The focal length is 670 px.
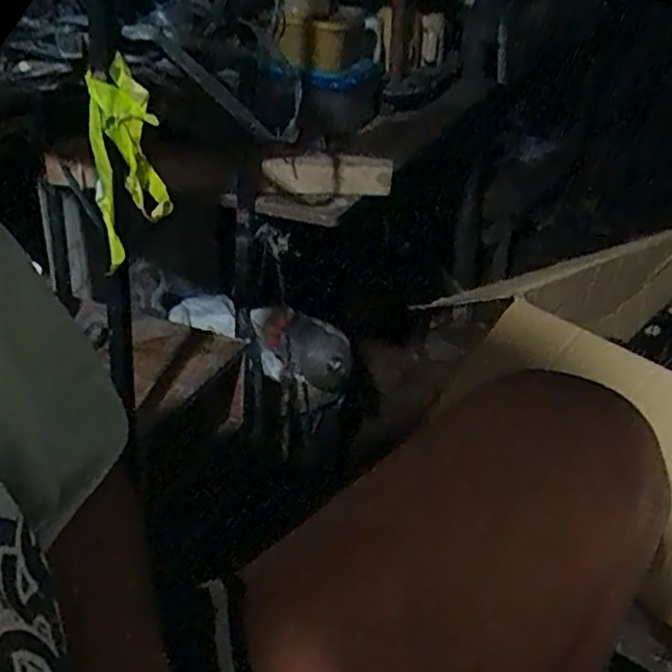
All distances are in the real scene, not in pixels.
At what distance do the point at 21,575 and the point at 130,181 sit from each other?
13.86 inches

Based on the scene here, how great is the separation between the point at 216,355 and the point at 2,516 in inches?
20.66

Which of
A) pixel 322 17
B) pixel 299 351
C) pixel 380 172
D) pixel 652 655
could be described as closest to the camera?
pixel 652 655

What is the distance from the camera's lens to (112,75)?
1.596 feet

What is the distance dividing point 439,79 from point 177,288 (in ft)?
2.069

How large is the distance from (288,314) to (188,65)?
1.939 feet

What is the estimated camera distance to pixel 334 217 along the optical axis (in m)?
0.711

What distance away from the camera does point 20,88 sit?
1.714 ft

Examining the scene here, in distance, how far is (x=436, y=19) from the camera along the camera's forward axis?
114.1 cm

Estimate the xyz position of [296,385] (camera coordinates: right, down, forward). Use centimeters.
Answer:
(-6.2, 7.8, 104.9)

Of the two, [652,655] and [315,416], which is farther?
[315,416]

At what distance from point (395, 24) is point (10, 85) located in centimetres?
72.3

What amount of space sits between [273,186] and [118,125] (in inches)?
9.54

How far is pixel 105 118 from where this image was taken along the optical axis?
1.632 ft

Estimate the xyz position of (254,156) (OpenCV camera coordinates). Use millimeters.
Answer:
(-87, -190, 705)

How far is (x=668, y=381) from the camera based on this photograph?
48.8 cm

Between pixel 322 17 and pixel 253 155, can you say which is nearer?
pixel 253 155

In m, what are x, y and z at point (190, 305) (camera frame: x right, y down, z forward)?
(-0.256, -0.054, 1.171)

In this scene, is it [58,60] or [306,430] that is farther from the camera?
[306,430]

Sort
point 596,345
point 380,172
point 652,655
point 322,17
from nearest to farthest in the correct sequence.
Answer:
point 596,345, point 652,655, point 380,172, point 322,17

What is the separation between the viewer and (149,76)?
19.56 inches

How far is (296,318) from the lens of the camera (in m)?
1.055

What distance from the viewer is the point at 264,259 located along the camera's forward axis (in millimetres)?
776
